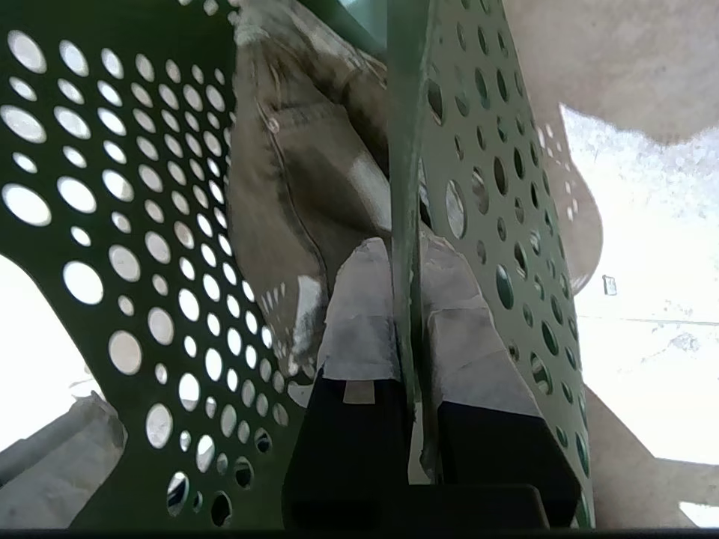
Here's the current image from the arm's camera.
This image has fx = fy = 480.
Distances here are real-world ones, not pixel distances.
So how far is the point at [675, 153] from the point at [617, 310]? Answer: 5.5 inches.
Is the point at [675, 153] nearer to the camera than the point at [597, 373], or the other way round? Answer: The point at [675, 153].
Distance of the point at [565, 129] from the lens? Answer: 15.5 inches.
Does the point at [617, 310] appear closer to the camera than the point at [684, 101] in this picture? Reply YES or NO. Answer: NO.
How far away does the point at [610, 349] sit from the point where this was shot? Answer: 17.4 inches.
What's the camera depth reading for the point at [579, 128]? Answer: 15.4 inches.
